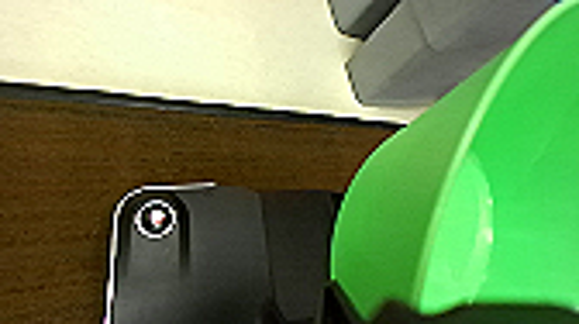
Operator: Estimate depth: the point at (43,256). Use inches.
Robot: 23.9 in.
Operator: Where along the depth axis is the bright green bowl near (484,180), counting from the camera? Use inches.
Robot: 7.0 in.
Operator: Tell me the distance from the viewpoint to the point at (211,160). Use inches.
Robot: 32.6 in.
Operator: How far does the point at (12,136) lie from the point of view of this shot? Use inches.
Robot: 25.6 in.
